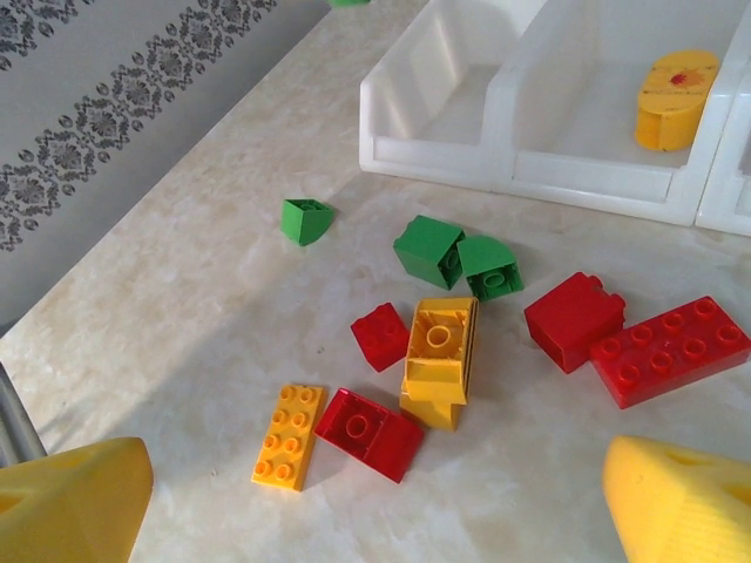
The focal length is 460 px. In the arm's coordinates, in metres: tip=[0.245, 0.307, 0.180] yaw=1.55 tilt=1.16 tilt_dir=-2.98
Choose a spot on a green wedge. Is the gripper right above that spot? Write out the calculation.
Green wedge: pixel (306, 218)
Spot straight below the gripper: below the picture
Gap right in the picture ~ -0.117 m
Gap up in the picture ~ 0.251 m
Picture right, in the arm's axes = (cos(yaw), sin(yaw)) = (cos(1.55), sin(1.55)) = (0.021, 1.000)
Picture up, in the arm's axes = (-sin(yaw), cos(yaw)) = (-1.000, 0.021)
Move = gap right * picture right + gap up * picture up = -0.117 * (0.021, 1.000) + 0.251 * (-1.000, 0.021) = (-0.253, -0.112) m
Goal = tip + move = (0.245, 0.307) + (-0.253, -0.112) = (-0.008, 0.195) m
Distance to move = sqrt((-0.253)**2 + (-0.112)**2) = 0.277 m
Lined up (within 0.02 m)? 0.277 >= 0.02, so no
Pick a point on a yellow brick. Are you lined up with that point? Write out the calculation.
Yellow brick: pixel (437, 358)
Spot straight below the gripper: below the picture
Gap right in the picture ~ -0.018 m
Gap up in the picture ~ 0.094 m
Picture right, in the arm's axes = (cos(yaw), sin(yaw)) = (cos(1.55), sin(1.55)) = (0.021, 1.000)
Picture up, in the arm's axes = (-sin(yaw), cos(yaw)) = (-1.000, 0.021)
Move = gap right * picture right + gap up * picture up = -0.018 * (0.021, 1.000) + 0.094 * (-1.000, 0.021) = (-0.094, -0.016) m
Goal = tip + move = (0.245, 0.307) + (-0.094, -0.016) = (0.151, 0.291) m
Distance to move = sqrt((-0.094)**2 + (-0.016)**2) = 0.095 m
Lined up (within 0.02 m)? 0.095 >= 0.02, so no
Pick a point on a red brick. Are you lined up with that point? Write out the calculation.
Red brick: pixel (370, 433)
Spot straight below the gripper: below the picture
Gap right in the picture ~ -0.065 m
Gap up in the picture ~ 0.067 m
Picture right, in the arm's axes = (cos(yaw), sin(yaw)) = (cos(1.55), sin(1.55)) = (0.021, 1.000)
Picture up, in the arm's axes = (-sin(yaw), cos(yaw)) = (-1.000, 0.021)
Move = gap right * picture right + gap up * picture up = -0.065 * (0.021, 1.000) + 0.067 * (-1.000, 0.021) = (-0.068, -0.064) m
Goal = tip + move = (0.245, 0.307) + (-0.068, -0.064) = (0.177, 0.243) m
Distance to move = sqrt((-0.068)**2 + (-0.064)**2) = 0.093 m
Lined up (within 0.02 m)? 0.093 >= 0.02, so no
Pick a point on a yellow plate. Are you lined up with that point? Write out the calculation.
Yellow plate: pixel (290, 435)
Spot straight below the gripper: below the picture
Gap right in the picture ~ -0.125 m
Gap up in the picture ~ 0.077 m
Picture right, in the arm's axes = (cos(yaw), sin(yaw)) = (cos(1.55), sin(1.55)) = (0.021, 1.000)
Picture up, in the arm's axes = (-sin(yaw), cos(yaw)) = (-1.000, 0.021)
Move = gap right * picture right + gap up * picture up = -0.125 * (0.021, 1.000) + 0.077 * (-1.000, 0.021) = (-0.080, -0.123) m
Goal = tip + move = (0.245, 0.307) + (-0.080, -0.123) = (0.165, 0.184) m
Distance to move = sqrt((-0.080)**2 + (-0.123)**2) = 0.147 m
Lined up (within 0.02 m)? 0.147 >= 0.02, so no
